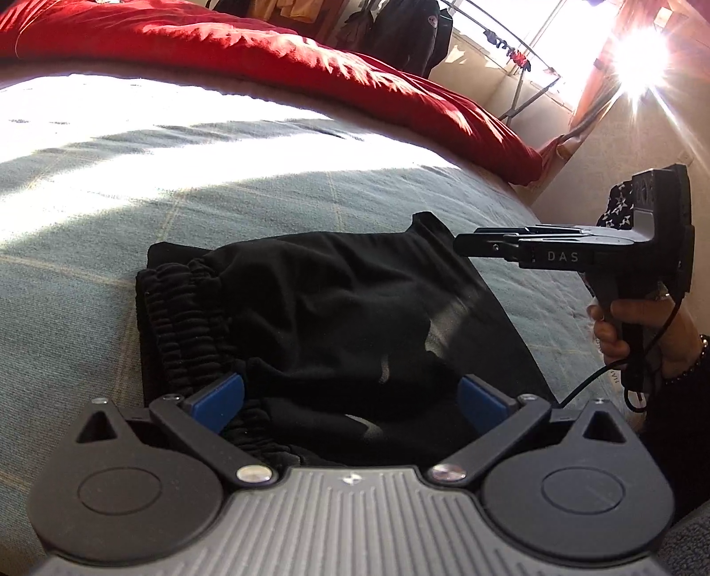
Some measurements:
I'd like the distance from the camera to the folded black garment at (333, 310).
=> 0.215 m
Of point (232, 111) and point (224, 471), which lies nearer to the camera?
=> point (224, 471)
From this vantage point, how far off is point (348, 390)?
=> 0.184 m
From where the camera stands, is point (473, 85) or point (146, 246) closer?
=> point (146, 246)
If I drew a straight line from the folded black garment at (333, 310) to point (348, 390), how long would it be?
=> 0.056 m
